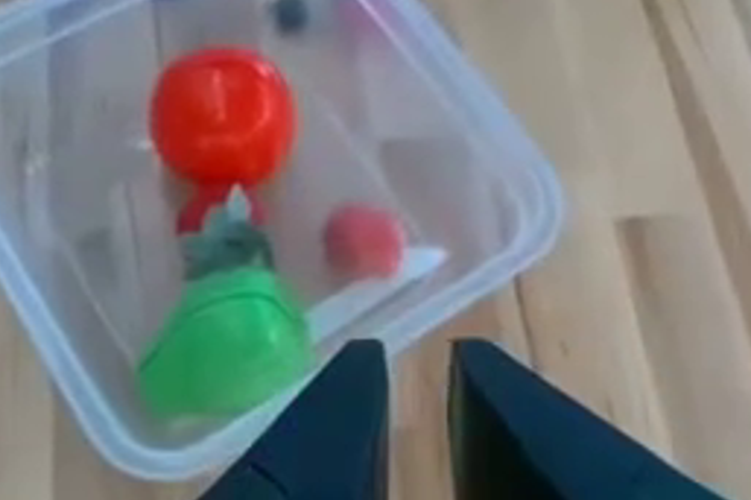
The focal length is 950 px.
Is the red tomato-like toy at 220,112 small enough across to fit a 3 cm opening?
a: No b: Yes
a
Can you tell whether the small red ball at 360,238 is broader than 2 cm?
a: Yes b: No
a
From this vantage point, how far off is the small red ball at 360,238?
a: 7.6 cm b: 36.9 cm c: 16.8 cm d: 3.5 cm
b
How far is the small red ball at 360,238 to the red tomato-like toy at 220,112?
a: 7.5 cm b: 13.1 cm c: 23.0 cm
a
